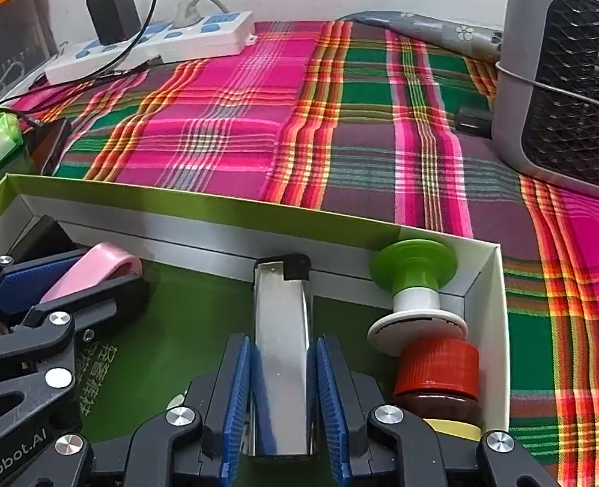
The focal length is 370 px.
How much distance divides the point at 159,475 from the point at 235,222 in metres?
0.097

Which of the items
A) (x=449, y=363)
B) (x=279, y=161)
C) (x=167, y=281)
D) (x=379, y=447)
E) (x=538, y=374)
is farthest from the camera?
(x=279, y=161)

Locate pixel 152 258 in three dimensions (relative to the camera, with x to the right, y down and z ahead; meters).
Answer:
(-0.065, 0.006, 0.156)

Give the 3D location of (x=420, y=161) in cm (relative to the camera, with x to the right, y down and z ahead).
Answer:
(6.6, -4.5, 19.2)

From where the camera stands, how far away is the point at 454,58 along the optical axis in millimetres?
292

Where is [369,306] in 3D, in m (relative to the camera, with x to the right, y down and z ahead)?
(0.027, 0.024, 0.139)

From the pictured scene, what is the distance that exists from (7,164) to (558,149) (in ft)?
1.229

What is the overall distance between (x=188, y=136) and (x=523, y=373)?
0.219 metres

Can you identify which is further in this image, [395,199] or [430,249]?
[395,199]

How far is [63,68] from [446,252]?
43.1cm

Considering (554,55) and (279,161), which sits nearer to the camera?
(554,55)

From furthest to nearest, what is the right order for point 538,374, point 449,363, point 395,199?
point 395,199 > point 538,374 > point 449,363

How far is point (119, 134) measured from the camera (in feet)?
0.757

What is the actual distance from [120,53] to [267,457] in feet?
1.259

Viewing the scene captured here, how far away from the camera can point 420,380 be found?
96mm

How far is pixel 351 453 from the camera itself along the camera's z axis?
6.8 centimetres

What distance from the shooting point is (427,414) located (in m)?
0.090

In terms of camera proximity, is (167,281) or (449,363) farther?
(167,281)

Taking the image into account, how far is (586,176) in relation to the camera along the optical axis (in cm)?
15.6

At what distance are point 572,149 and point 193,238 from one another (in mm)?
193

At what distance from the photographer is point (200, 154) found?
21.2cm

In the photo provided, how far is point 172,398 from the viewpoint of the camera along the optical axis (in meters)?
0.118

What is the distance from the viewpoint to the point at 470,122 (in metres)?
0.213
